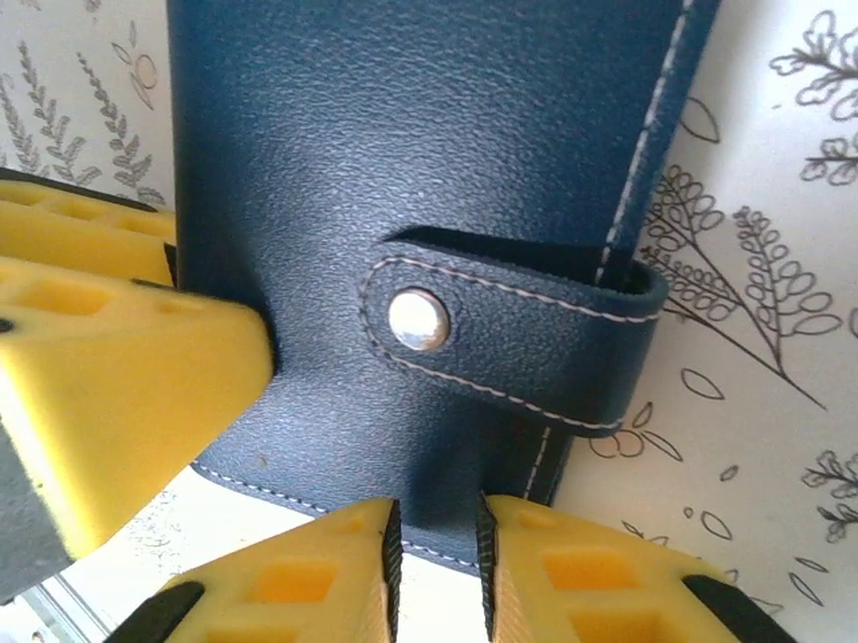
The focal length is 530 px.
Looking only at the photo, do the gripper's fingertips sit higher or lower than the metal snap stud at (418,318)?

lower

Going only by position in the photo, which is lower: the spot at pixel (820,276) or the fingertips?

the fingertips

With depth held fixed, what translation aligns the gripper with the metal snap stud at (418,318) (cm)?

left 0.3 and up 4.1

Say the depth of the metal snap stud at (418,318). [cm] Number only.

7.3

